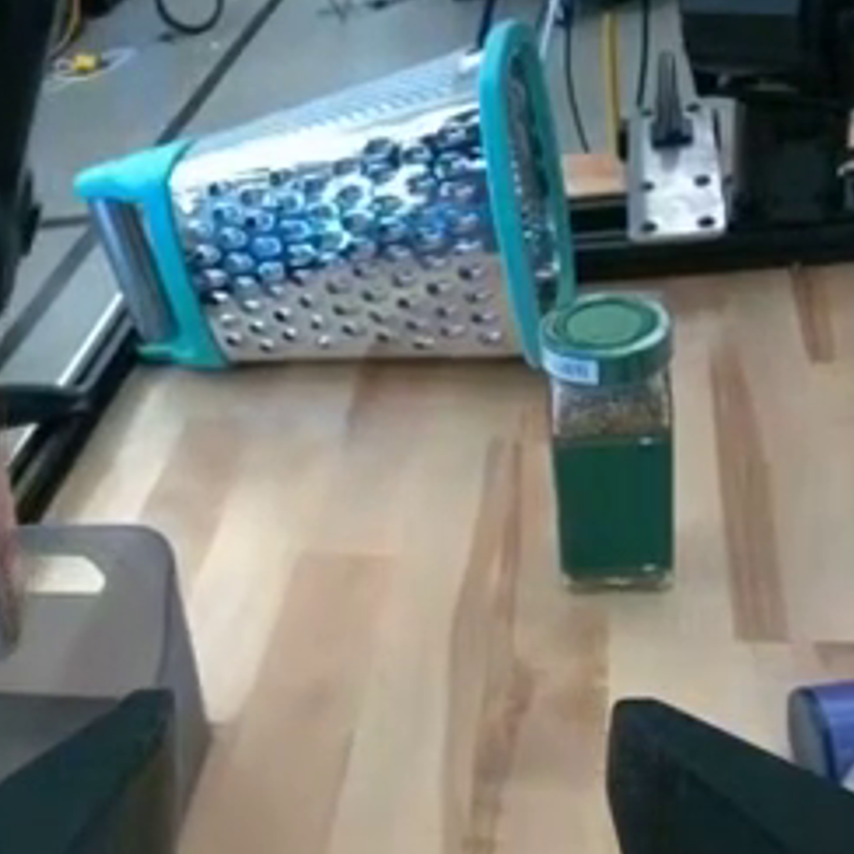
Input: To list the grater ahead of the green-lidded jar when naming things across the image from one edge to the other, which edge, left or right, do you begin at?
A: right
B: left
Output: B
Input: Two claims: the green-lidded jar is to the left of the grater, or the green-lidded jar is to the right of the grater, from the camera's view. Which direction appears in the true claim: left or right?
A: right
B: left
Output: A
